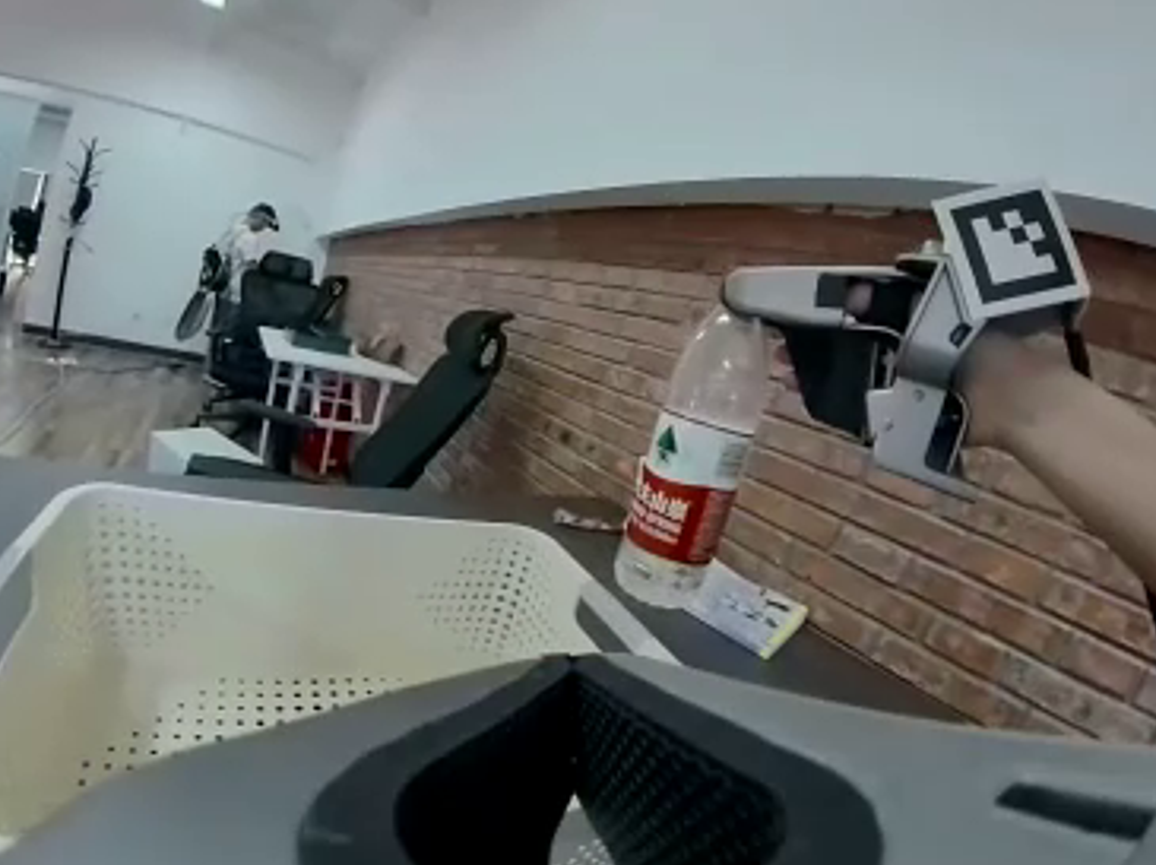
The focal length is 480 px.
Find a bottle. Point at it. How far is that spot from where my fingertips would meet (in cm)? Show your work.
Where the fingertips would meet: at (595, 643), depth ≈ 11.0 cm
Bottle: at (688, 480), depth ≈ 29.2 cm
Forward = object depth - fingertip depth = 29.2 - 11.0 = 18.2 cm
Right of the fingertips ≈ 7.1 cm
Down from the fingertips ≈ -1.8 cm
Distance = √(forward² + right² + down²) = √(18.2² + 7.1² + (-1.8)²) = 19.6 cm
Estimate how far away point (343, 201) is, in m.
3.253
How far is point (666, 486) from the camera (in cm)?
29.9
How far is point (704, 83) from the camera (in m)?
0.828
